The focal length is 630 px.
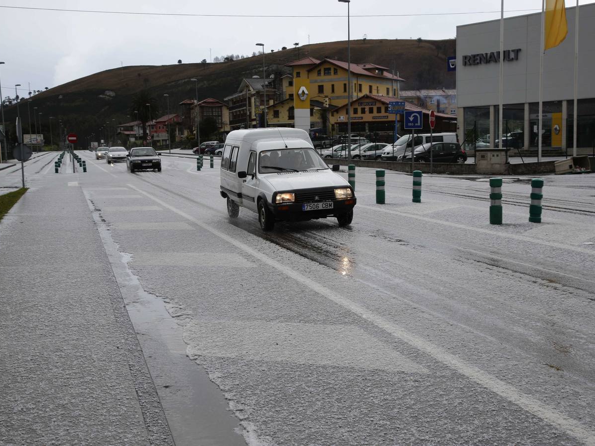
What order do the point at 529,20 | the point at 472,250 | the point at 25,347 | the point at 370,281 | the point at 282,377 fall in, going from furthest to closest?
the point at 529,20 → the point at 472,250 → the point at 370,281 → the point at 25,347 → the point at 282,377

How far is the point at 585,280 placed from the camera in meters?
7.22

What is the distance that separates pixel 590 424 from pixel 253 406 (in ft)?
6.49

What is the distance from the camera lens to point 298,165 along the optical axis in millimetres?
12651

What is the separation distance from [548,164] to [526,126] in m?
17.3

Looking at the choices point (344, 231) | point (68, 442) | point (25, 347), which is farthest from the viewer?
point (344, 231)

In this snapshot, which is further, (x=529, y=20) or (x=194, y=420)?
(x=529, y=20)

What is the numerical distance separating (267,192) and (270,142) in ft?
5.60

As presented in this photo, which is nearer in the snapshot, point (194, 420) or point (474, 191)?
point (194, 420)

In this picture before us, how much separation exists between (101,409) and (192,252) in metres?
5.86

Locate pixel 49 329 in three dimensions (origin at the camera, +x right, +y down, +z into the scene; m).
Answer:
(-2.25, 0.96, 5.77)

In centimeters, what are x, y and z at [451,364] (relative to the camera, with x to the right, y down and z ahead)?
(112, 103, 456)

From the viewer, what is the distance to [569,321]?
5569mm

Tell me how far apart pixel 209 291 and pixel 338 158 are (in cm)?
3868

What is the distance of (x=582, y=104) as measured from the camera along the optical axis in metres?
41.9

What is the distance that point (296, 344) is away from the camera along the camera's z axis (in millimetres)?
5150

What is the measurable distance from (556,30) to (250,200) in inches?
933

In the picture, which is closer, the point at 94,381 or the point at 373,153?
the point at 94,381

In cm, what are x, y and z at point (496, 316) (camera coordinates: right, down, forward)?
(182, 86, 576)

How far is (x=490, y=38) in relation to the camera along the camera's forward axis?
4570cm

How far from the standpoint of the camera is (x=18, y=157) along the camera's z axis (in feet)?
80.6

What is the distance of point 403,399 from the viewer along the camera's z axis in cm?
398

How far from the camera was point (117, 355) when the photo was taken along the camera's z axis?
500 cm
